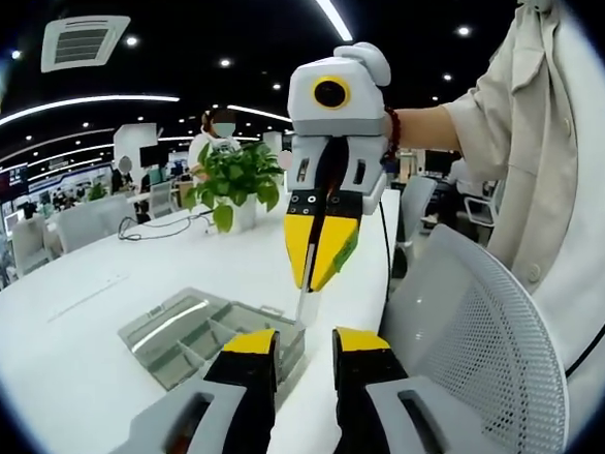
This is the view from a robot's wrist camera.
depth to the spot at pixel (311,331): 28.8 cm.
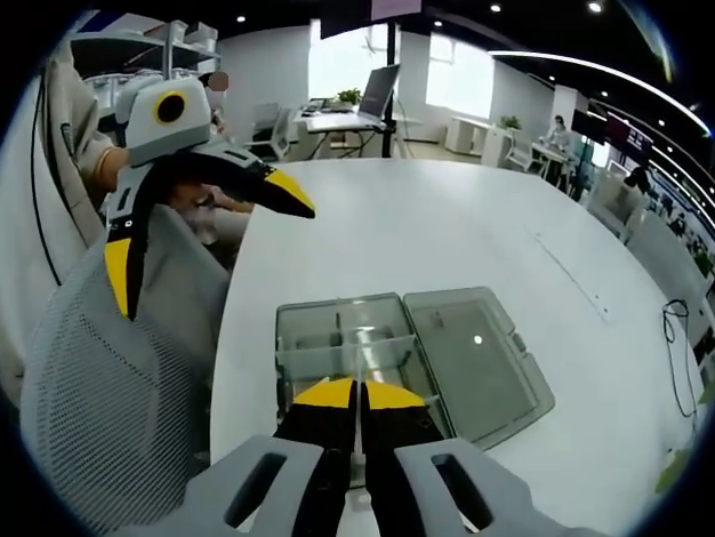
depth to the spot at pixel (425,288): 30.0 cm.
